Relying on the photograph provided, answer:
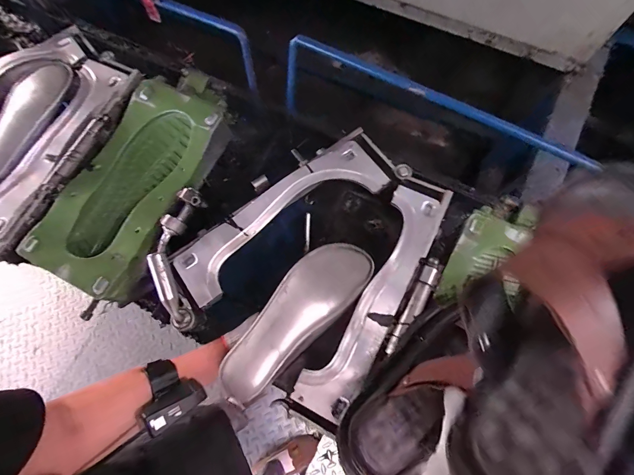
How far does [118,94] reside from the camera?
57.1cm

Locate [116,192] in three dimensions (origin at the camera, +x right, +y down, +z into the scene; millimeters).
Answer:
(-341, -77, 556)

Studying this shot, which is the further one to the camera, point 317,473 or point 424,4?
point 317,473

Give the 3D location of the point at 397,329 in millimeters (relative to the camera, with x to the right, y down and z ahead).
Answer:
(110, 126, 444)

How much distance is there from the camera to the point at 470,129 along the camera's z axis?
4.312 ft

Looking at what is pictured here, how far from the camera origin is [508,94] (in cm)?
95.7

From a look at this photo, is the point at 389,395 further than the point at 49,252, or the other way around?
the point at 49,252

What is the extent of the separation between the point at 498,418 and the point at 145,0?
713 mm

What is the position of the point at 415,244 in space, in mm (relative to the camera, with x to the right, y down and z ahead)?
(147, 11, 484)

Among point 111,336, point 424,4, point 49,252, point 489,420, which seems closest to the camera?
point 489,420

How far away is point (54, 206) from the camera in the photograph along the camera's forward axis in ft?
1.715

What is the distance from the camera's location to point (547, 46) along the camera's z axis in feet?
2.696

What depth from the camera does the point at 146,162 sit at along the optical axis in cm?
57.0

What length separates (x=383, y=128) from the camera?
4.641 feet

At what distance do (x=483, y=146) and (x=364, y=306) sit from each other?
1145mm

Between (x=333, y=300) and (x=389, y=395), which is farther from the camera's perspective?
(x=333, y=300)

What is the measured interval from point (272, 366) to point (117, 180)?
0.407m

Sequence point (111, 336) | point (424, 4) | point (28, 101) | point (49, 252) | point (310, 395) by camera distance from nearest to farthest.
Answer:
1. point (310, 395)
2. point (49, 252)
3. point (28, 101)
4. point (424, 4)
5. point (111, 336)

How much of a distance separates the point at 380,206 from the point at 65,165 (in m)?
0.550

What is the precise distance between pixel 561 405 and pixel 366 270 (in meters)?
0.262

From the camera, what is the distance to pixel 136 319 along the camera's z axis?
1.252 meters

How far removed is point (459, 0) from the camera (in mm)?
859

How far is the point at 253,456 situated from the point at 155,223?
0.950 m
